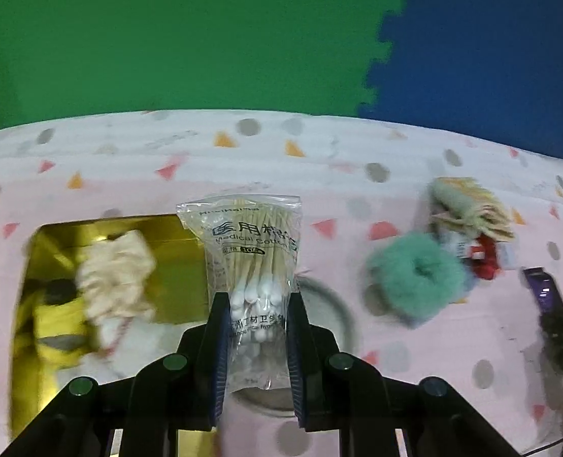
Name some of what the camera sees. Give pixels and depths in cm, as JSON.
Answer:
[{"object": "cream scrunchie", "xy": [117, 279], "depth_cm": 23.7}, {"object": "teal fluffy scrunchie", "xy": [414, 279], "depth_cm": 24.5}, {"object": "steel bowl", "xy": [330, 314], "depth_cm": 27.4}, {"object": "gold tin", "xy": [170, 243], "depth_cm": 29.2}]

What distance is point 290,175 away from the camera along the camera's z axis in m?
0.354

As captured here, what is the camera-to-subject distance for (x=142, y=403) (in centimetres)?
5.9

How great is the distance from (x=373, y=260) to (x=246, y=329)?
216mm

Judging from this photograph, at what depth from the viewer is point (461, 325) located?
27.7 centimetres

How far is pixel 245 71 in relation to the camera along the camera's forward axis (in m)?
0.363

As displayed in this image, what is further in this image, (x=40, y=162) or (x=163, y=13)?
(x=40, y=162)

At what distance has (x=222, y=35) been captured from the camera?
320 millimetres

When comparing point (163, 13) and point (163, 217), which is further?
point (163, 13)

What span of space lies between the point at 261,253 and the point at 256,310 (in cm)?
2.6

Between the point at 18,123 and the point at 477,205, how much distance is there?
66.0 centimetres

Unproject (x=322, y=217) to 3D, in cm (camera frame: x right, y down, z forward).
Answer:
(4.3, -1.2, 32.9)

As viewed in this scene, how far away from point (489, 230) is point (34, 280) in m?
0.439

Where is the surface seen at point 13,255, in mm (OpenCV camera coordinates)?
(-303, 33, 260)

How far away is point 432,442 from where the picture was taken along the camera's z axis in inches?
2.02

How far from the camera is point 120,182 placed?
32.8 cm

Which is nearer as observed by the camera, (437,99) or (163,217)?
(163,217)

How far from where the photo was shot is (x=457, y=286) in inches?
9.51
